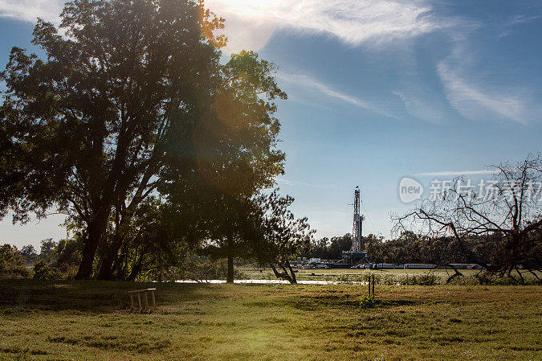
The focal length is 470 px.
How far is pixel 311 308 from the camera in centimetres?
2141

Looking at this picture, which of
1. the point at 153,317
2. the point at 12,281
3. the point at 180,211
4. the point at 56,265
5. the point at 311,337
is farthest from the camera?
the point at 56,265

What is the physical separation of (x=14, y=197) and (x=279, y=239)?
2093 centimetres

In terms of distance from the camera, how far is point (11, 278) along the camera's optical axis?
30.9m

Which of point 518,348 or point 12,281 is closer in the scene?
point 518,348

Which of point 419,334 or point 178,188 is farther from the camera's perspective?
point 178,188

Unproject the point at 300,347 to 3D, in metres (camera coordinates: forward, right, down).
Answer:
(13.28, 0.83, 4.69)

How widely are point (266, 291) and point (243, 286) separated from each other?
4421mm

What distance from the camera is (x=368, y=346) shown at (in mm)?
13361

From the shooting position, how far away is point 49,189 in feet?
98.3

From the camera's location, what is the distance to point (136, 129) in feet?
107

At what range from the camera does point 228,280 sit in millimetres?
40582

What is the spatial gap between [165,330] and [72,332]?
2.85 meters

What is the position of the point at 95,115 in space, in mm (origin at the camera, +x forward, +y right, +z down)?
(30171, -11276, -4168)

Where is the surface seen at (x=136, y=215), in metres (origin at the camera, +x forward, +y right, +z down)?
(34.13, -9.74, 2.56)

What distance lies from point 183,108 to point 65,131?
8188 mm

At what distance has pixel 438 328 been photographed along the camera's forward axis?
52.1 feet

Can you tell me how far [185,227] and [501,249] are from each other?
21687 mm

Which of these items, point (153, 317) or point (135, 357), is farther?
point (153, 317)

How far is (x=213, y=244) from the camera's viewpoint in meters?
38.4

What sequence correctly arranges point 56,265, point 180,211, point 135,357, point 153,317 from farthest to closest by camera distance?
point 56,265, point 180,211, point 153,317, point 135,357

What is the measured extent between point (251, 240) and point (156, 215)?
7.56m

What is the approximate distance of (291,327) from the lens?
1615 cm
